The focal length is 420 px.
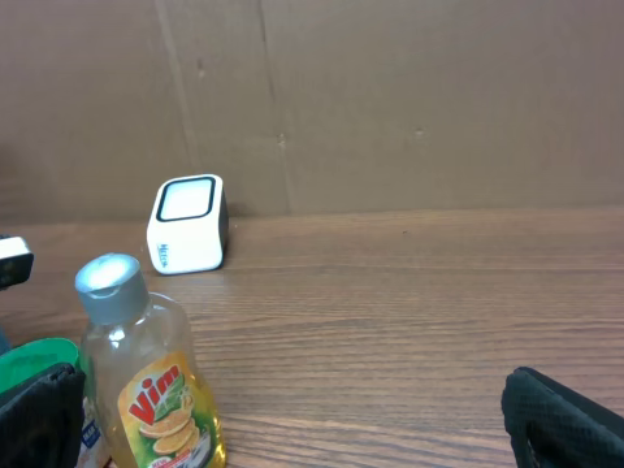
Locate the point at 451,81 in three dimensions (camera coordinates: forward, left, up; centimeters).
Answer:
(53.1, -17.5, 19.2)

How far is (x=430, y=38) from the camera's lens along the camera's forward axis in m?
0.513

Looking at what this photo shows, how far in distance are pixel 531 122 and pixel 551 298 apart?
24.7 centimetres

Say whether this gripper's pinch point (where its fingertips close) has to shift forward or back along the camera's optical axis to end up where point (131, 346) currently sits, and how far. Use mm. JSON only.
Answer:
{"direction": "forward", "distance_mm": 120}

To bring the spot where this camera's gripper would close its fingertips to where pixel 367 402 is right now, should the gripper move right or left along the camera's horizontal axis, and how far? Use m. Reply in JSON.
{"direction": "right", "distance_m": 0.044}

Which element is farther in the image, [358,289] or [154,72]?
[154,72]

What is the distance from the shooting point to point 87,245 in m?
0.641

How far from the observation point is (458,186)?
0.590 metres

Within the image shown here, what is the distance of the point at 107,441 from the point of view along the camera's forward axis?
0.237 m

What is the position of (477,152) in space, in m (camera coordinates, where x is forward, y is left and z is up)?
(0.565, -0.221, 0.108)

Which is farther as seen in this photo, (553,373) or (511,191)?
(511,191)

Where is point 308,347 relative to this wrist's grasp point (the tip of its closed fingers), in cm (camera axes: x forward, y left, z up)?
(28.5, 0.1, -6.8)

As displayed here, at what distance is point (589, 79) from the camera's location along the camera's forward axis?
50.5cm

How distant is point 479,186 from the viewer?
1.920 ft

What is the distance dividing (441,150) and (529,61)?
0.143 m

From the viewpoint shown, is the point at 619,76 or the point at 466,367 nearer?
the point at 466,367

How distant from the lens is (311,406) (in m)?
0.321

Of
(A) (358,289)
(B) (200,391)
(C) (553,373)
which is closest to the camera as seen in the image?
(B) (200,391)

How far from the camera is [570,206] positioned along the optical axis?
57.5cm

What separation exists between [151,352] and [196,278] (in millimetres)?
300

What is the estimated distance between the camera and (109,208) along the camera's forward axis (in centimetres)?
71.2

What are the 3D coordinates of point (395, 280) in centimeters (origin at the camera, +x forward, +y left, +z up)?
(46.3, -9.1, -5.0)

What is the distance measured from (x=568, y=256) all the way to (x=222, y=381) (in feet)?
1.269

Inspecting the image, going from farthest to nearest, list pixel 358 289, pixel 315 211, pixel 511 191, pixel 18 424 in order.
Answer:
pixel 315 211
pixel 511 191
pixel 358 289
pixel 18 424

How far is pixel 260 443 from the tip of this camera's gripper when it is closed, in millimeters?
234

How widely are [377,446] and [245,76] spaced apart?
1.578ft

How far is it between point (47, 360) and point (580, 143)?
612 millimetres
